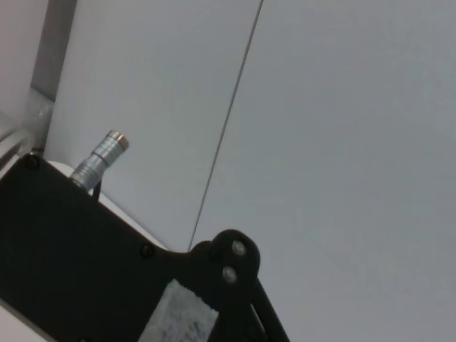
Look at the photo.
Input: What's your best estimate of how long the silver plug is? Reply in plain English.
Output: Taking its longest dimension, the silver plug measures about 0.022 m.
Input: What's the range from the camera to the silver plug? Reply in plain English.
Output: The silver plug appears at a camera distance of 0.180 m.
